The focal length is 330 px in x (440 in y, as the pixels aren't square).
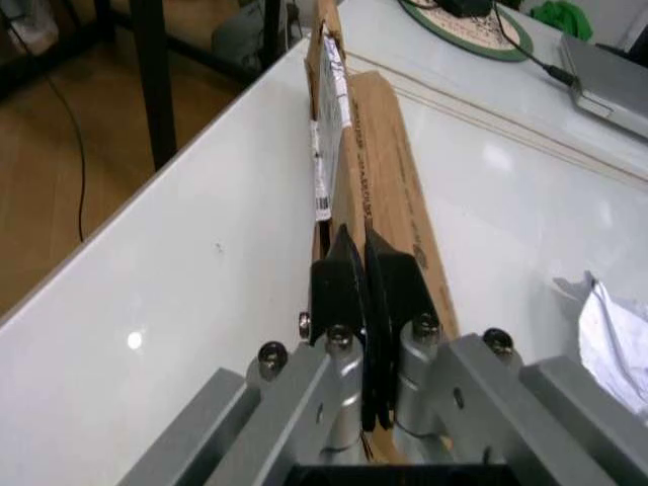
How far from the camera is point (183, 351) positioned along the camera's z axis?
0.155 meters

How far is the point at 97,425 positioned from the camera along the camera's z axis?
0.133 metres

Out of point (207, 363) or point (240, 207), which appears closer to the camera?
point (207, 363)

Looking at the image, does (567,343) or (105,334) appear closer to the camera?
(105,334)

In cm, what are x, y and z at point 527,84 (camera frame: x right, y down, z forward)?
(25.7, -15.2, 41.0)

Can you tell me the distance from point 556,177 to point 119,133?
153.8 cm

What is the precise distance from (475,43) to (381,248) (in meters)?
0.426

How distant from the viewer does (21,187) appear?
112.6 centimetres

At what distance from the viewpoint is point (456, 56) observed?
0.414 meters

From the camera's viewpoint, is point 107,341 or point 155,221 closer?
point 107,341

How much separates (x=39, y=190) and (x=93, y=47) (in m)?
0.814

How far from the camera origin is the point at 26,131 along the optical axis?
49.80 inches

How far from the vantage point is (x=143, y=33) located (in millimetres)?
748

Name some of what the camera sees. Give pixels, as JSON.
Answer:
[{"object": "torn brown cardboard", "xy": [380, 151]}]

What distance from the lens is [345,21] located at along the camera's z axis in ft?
1.330

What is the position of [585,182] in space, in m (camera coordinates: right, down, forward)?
(0.251, -0.045, 0.311)

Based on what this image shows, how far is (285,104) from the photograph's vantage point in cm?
28.2

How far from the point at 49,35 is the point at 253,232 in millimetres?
1706
